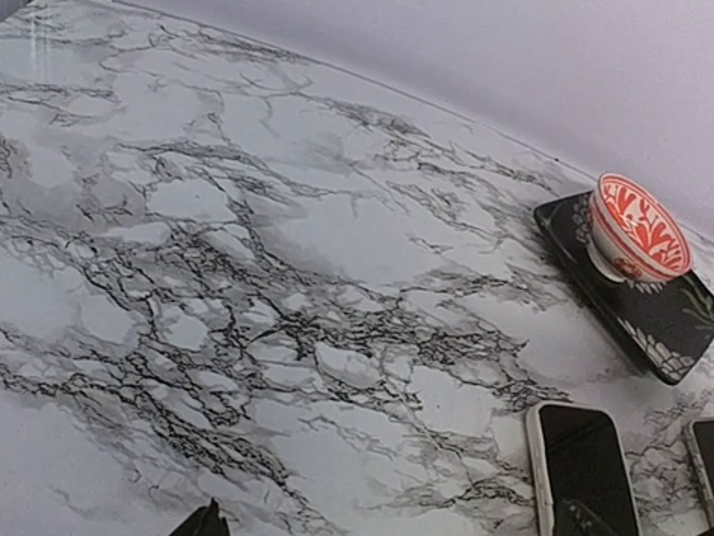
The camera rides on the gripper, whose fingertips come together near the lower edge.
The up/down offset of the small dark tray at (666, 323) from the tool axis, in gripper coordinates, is 13.6 cm down.
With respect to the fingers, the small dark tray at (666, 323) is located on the right.
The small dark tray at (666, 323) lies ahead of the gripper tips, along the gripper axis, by 30.5 cm.
